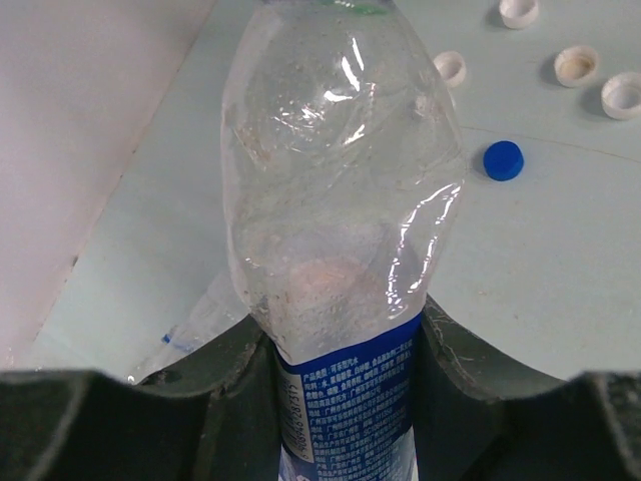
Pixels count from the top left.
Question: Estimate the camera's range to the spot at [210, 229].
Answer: Depth: 19.4 in.

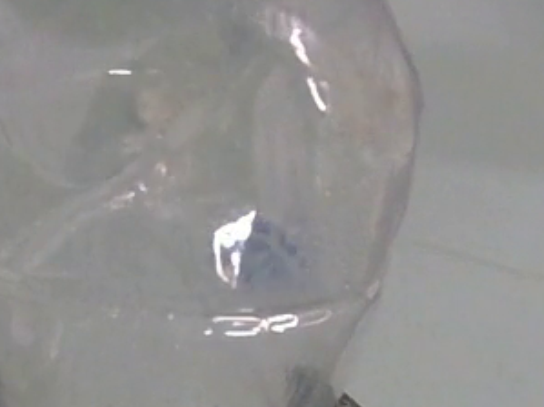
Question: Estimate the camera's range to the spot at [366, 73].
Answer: Depth: 16.0 in.

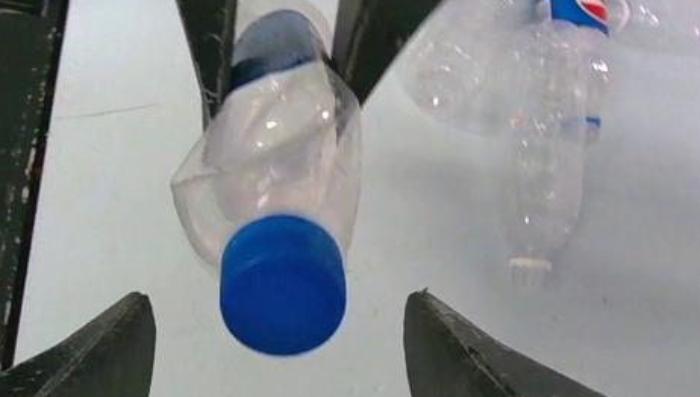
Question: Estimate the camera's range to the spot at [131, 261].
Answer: Depth: 16.6 in.

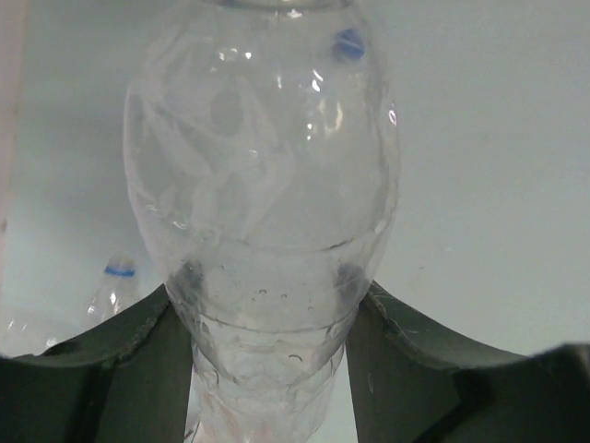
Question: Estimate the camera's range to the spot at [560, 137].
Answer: Depth: 10.9 in.

